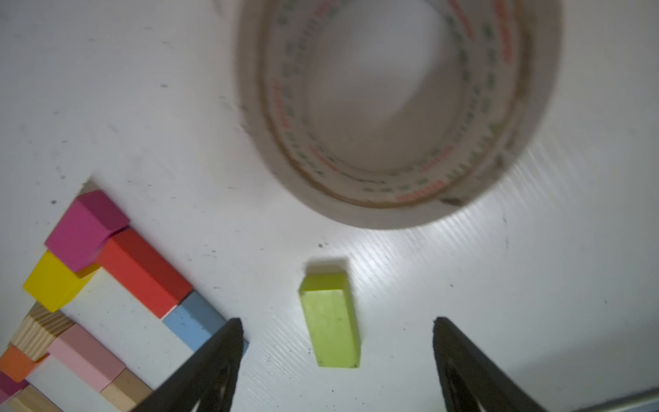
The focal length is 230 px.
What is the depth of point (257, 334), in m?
0.182
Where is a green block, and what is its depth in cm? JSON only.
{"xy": [326, 298], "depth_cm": 14.1}
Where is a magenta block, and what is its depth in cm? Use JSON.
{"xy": [92, 219], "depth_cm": 15.4}
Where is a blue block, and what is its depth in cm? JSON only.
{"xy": [193, 321], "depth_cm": 16.9}
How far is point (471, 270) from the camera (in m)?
0.139
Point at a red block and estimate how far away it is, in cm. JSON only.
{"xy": [129, 258], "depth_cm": 16.0}
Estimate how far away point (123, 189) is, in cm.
16.1
